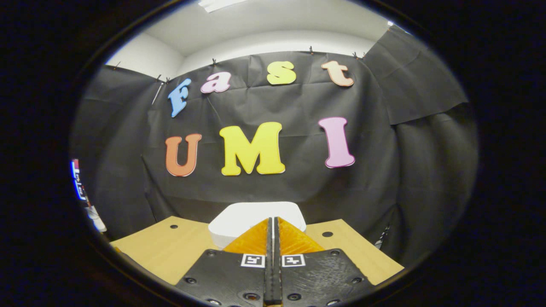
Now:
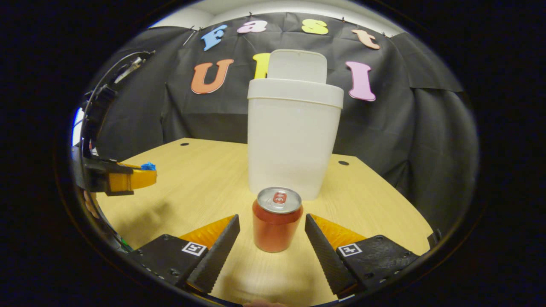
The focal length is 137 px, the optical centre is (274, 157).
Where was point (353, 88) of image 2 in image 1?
[329, 157]
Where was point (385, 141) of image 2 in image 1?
[370, 196]
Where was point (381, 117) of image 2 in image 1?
[363, 174]
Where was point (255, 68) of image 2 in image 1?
[224, 147]
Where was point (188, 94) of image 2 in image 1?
[165, 174]
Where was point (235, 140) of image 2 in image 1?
hidden
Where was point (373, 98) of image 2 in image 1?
[352, 161]
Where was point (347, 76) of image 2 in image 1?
[322, 141]
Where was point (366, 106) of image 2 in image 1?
[346, 169]
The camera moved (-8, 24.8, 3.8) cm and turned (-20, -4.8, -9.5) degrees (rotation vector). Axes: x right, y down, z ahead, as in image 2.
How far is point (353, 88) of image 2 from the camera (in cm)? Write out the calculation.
Same point in image 1: (329, 157)
Lens distortion: too large to triangulate
Depth by eye ≈ 55.9 cm
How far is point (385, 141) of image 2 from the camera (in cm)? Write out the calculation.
Same point in image 1: (370, 196)
Lens distortion: too large to triangulate
Depth by eye ≈ 61.7 cm
